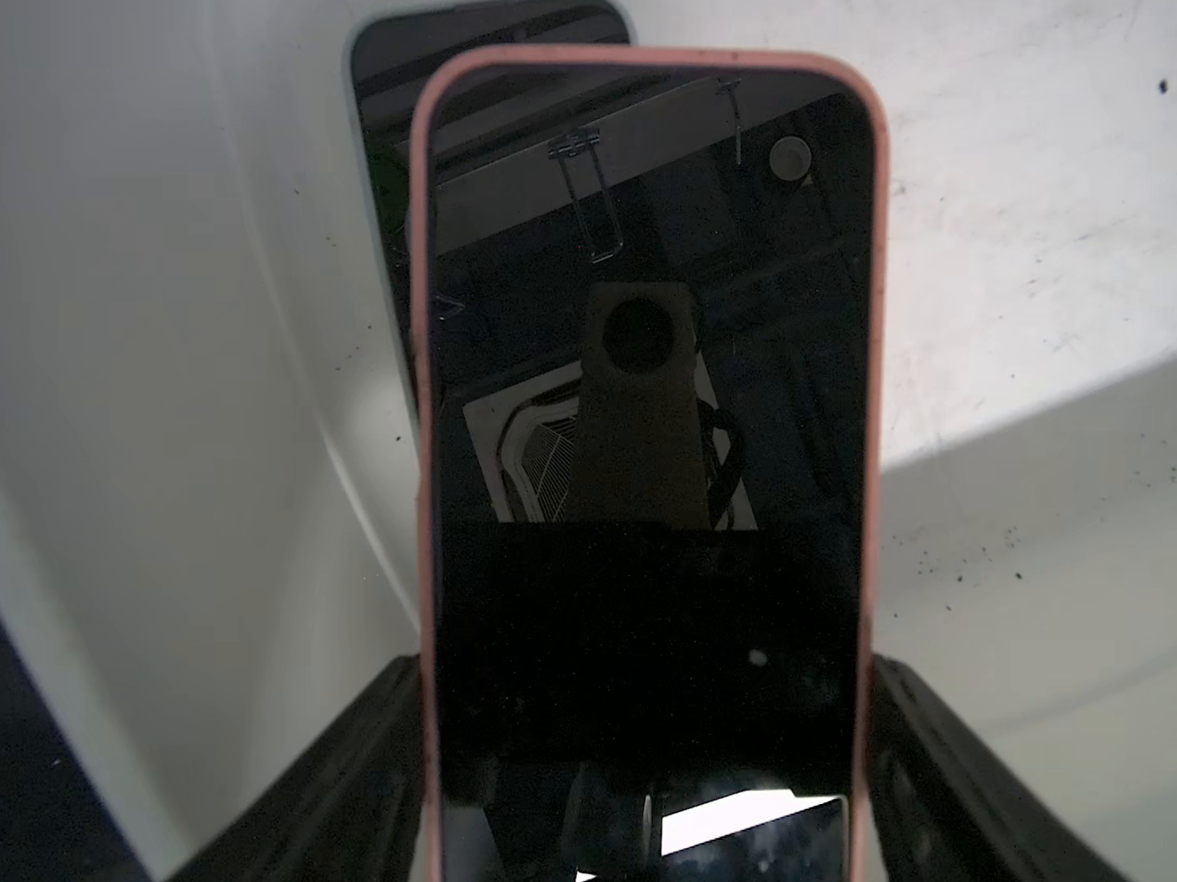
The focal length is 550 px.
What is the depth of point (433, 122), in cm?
8.4
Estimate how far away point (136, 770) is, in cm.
8.2
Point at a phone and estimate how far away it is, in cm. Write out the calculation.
Location: (649, 194)
Edge pixels: (421, 466), (877, 466)
Apparent size = 877 - 421 = 456 px
Real size ≈ 7.2 cm
Distance = focal length · real size / apparent size = 550 · 7.2 / 456 = 8.7 cm
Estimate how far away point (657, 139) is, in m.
0.09
